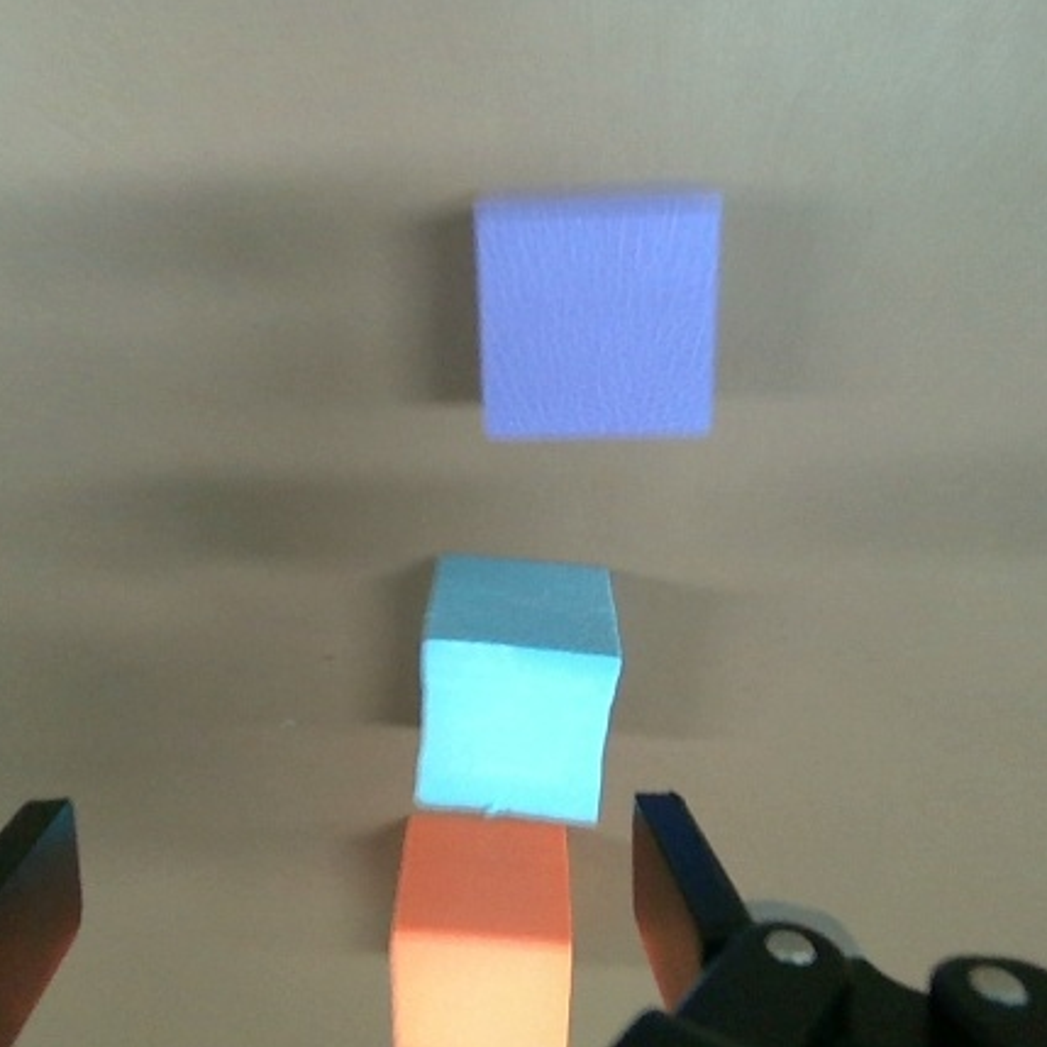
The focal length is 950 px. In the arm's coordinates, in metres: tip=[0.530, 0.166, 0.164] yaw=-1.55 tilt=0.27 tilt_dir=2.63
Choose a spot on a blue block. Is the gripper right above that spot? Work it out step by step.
Blue block: at (594, 281)
Where the gripper would land: (446, 485)
Gap right in the picture: about 0.042 m
Gap up in the picture: about 0.076 m
Picture right, in the arm's axes = (cos(yaw), sin(yaw)) = (cos(-1.55), sin(-1.55)) = (0.021, -1.000)
Picture up, in the arm's axes = (-sin(yaw), cos(yaw)) = (1.000, 0.021)
Move = gap right * picture right + gap up * picture up = 0.042 * (0.021, -1.000) + 0.076 * (1.000, 0.021) = (0.077, -0.040) m
New position = tip + move = (0.530, 0.166) + (0.077, -0.040) = (0.607, 0.126) m
Distance to move = sqrt(0.077^2 + (-0.040)^2) = 0.087 m
Lined up (within 0.02 m)? 0.087 >= 0.02, so no
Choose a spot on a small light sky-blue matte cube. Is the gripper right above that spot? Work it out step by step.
Small light sky-blue matte cube: at (523, 657)
Where the gripper would land: (446, 485)
Gap right in the picture: about 0.027 m
Gap up in the picture: about -0.032 m
Picture right, in the arm's axes = (cos(yaw), sin(yaw)) = (cos(-1.55), sin(-1.55)) = (0.021, -1.000)
Picture up, in the arm's axes = (-sin(yaw), cos(yaw)) = (1.000, 0.021)
Move = gap right * picture right + gap up * picture up = 0.027 * (0.021, -1.000) + (-0.032) * (1.000, 0.021) = (-0.031, -0.028) m
New position = tip + move = (0.530, 0.166) + (-0.031, -0.028) = (0.499, 0.138) m
Distance to move = sqrt((-0.031)^2 + (-0.028)^2) = 0.042 m
Lined up (within 0.02 m)? 0.042 >= 0.02, so no
